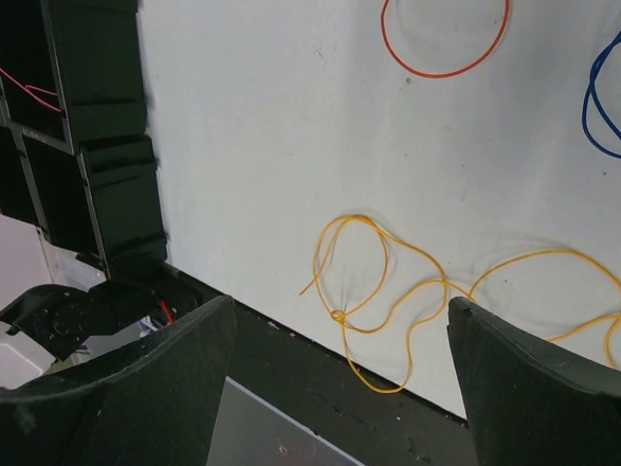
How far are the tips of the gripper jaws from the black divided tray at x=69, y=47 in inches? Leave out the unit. 13.2
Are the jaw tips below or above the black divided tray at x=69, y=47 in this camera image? below
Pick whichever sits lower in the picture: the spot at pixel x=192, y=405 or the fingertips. the spot at pixel x=192, y=405
